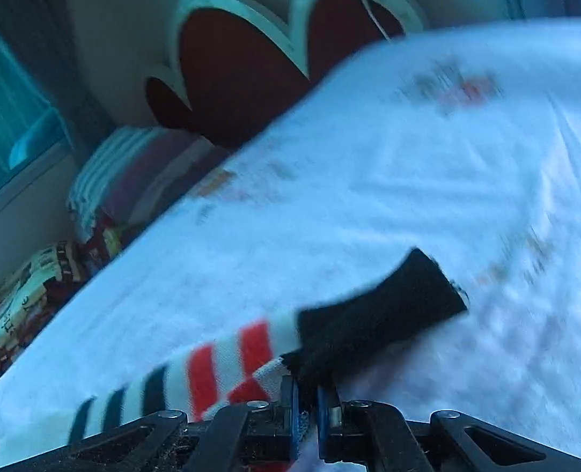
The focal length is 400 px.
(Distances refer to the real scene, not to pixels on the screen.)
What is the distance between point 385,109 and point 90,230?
1.125 m

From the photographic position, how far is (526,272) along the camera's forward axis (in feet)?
0.556

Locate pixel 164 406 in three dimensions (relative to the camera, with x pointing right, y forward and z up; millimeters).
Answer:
(-69, 191, -89)

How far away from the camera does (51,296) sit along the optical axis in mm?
1004

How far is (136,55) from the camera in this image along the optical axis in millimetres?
1658

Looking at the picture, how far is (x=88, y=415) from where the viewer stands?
215mm

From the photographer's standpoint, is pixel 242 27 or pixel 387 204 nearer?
pixel 387 204

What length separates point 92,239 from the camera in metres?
1.182

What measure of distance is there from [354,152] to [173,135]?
0.990m

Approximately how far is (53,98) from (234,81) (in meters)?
0.842

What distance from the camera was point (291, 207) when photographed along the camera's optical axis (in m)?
0.319

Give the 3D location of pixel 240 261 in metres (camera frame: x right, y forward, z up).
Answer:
(-0.036, 0.289, -0.018)

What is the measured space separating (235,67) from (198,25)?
210mm

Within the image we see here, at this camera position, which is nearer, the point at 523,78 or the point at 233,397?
the point at 233,397

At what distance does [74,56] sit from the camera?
1.463 m

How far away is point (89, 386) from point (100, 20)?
6.089ft

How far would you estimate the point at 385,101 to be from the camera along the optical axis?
0.407m

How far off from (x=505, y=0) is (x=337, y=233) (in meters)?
0.676

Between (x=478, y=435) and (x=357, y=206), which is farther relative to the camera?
(x=357, y=206)

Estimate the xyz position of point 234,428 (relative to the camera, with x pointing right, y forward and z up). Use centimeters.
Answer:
(-1.3, 7.8, -4.1)

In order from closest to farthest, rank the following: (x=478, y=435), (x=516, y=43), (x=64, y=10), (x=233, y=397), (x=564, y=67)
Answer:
(x=478, y=435), (x=233, y=397), (x=564, y=67), (x=516, y=43), (x=64, y=10)

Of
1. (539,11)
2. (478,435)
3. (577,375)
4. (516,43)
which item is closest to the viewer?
(478,435)

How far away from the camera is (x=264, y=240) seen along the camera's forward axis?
0.296m
